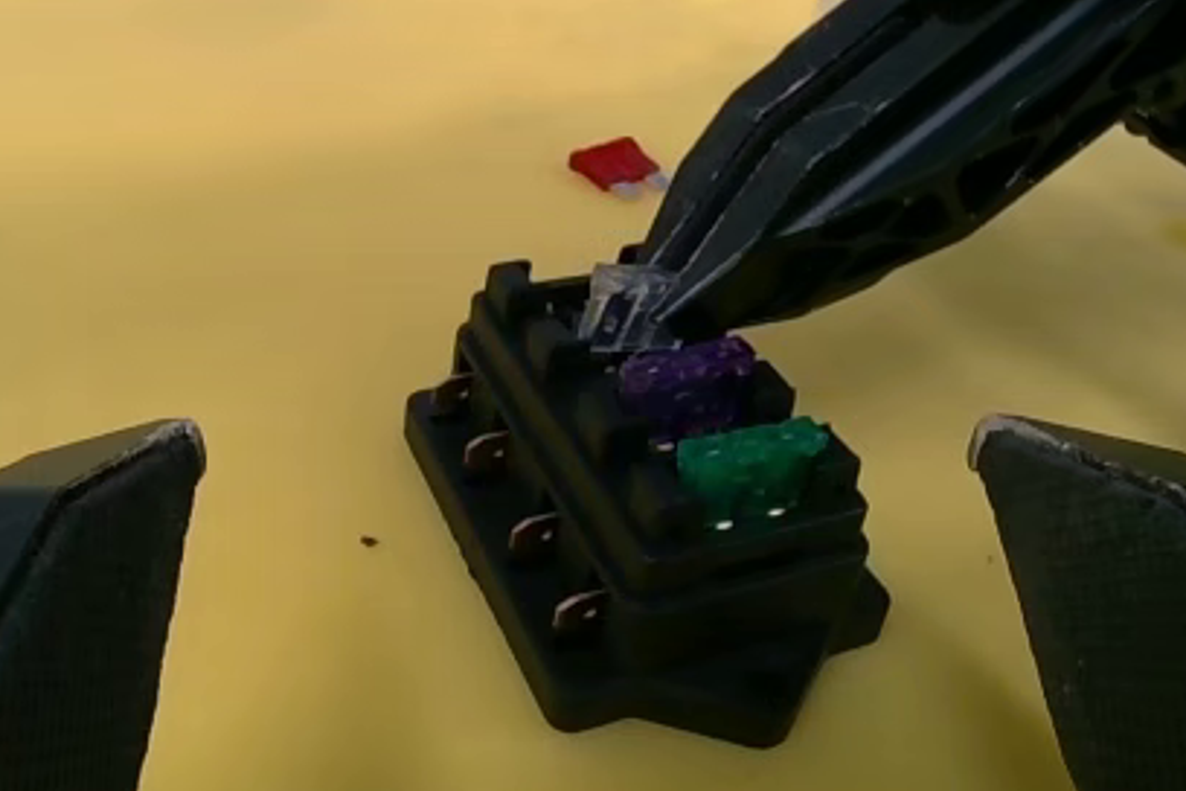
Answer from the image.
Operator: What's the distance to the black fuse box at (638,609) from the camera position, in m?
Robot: Its depth is about 0.14 metres.
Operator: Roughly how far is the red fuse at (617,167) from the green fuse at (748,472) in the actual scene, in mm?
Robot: 137 millimetres
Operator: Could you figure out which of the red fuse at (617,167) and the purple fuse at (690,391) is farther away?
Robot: That's the red fuse.
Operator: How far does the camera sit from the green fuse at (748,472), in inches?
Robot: Looks like 6 inches.
